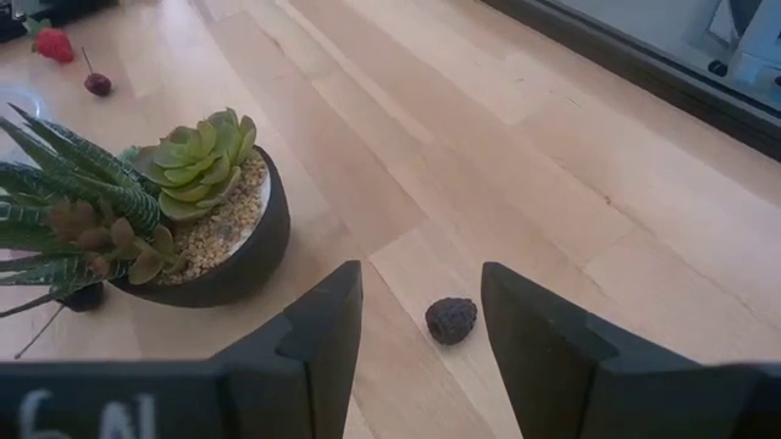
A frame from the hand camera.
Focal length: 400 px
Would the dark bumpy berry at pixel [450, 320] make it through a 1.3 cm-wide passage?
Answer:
No
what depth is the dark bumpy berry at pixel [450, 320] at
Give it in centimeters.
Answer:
Roughly 20.1 cm from the viewpoint.
